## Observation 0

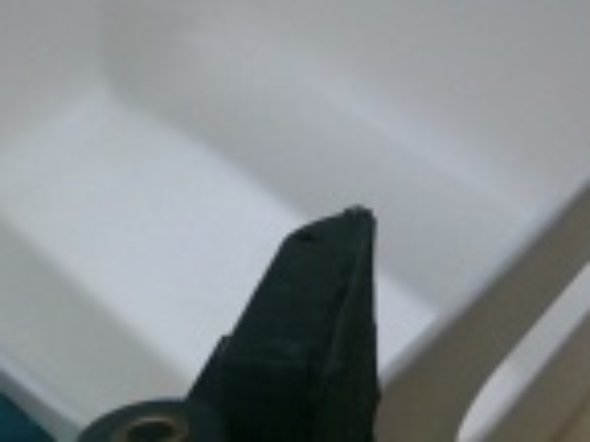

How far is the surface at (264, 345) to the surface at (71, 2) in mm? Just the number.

319

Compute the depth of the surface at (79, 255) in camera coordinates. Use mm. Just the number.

347

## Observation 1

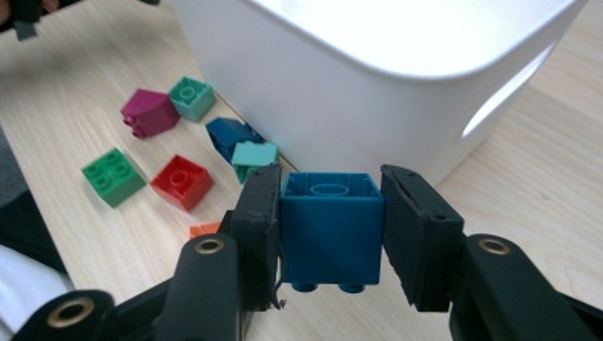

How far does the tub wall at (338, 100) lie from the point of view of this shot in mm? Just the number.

153

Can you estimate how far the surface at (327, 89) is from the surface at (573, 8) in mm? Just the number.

116

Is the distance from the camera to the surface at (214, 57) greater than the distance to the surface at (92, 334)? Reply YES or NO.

YES.

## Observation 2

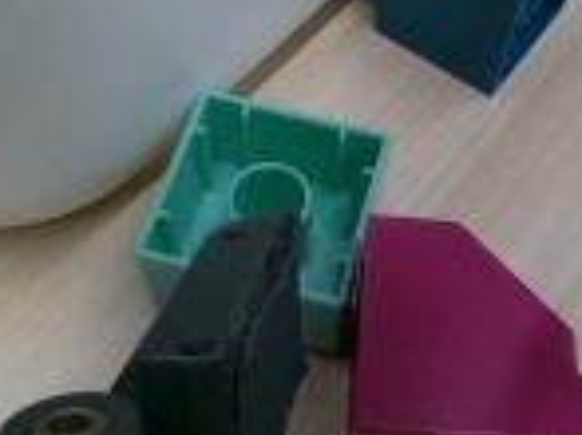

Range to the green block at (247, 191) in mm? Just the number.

138

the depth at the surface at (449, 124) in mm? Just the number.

167

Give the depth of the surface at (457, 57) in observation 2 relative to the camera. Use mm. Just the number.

168

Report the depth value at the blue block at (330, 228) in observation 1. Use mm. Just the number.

93

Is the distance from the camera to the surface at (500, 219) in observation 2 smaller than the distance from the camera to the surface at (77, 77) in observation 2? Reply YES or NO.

NO.

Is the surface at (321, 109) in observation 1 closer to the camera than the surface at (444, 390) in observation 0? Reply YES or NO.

NO.

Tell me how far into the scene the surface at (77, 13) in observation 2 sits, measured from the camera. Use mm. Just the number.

111

